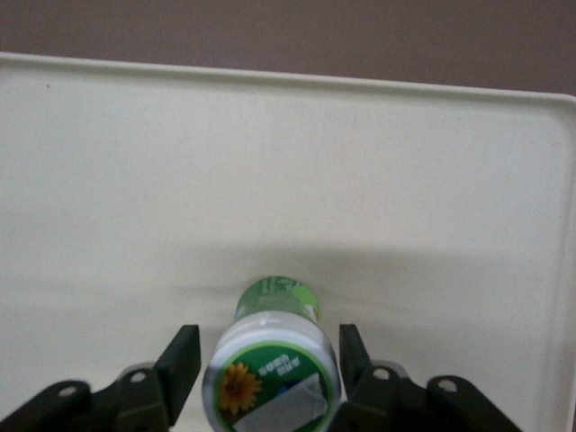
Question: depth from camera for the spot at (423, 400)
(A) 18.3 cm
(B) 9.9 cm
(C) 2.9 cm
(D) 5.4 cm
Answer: B

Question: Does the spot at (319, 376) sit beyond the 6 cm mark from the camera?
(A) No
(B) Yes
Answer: B

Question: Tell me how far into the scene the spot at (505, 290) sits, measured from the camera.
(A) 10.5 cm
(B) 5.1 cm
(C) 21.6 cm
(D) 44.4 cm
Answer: C

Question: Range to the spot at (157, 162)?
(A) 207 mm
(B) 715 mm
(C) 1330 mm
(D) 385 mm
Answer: A

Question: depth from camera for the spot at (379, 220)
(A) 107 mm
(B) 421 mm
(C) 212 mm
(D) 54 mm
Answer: C

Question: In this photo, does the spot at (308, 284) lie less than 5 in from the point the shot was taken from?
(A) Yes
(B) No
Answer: B

